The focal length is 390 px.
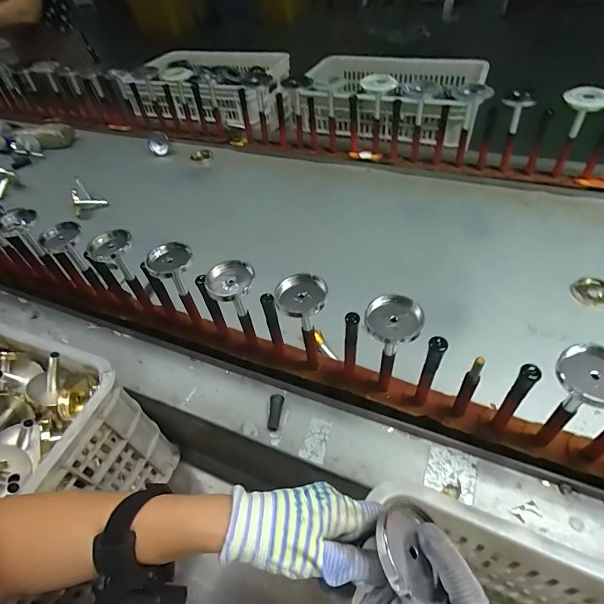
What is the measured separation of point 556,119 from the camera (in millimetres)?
791

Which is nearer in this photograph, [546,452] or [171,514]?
[171,514]

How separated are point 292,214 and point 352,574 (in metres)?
1.162

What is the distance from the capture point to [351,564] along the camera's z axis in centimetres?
28.3

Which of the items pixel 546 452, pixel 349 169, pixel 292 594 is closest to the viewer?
pixel 546 452

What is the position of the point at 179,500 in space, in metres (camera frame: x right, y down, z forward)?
(-0.100, 0.161, 0.315)

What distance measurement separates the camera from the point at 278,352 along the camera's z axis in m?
0.613

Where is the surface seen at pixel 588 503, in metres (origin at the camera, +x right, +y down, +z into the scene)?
(0.337, 0.238, 0.458)

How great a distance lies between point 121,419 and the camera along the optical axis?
21.65 inches

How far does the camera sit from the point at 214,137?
128.7 centimetres

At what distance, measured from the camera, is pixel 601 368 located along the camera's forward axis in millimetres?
370

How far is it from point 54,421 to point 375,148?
1.110m

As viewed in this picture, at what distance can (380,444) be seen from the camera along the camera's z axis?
526 mm

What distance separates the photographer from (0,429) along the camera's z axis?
527 millimetres

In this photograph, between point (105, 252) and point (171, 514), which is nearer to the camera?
point (171, 514)

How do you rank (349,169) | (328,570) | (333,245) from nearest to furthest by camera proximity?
(328,570), (349,169), (333,245)

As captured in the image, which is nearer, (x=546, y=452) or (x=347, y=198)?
(x=546, y=452)

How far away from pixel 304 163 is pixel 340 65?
795 mm

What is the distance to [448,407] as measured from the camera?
0.528m

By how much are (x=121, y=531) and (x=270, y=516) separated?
0.119 m

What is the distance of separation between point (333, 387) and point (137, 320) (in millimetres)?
376

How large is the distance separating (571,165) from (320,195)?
671 mm

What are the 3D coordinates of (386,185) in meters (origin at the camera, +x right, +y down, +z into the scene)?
(0.246, -0.341, 1.131)
